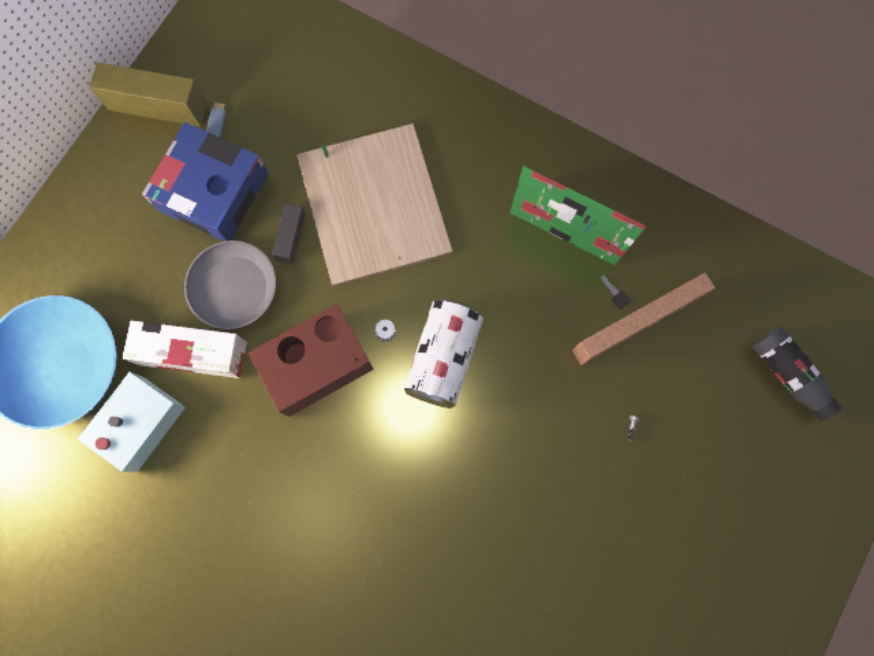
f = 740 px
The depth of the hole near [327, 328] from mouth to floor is 0.008 metres.
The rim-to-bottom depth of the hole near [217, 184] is 0.013 metres.
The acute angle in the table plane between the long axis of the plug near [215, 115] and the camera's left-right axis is 81°.
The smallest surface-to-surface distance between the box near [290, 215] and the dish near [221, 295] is 0.007 metres.
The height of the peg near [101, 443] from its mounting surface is 0.009 metres.
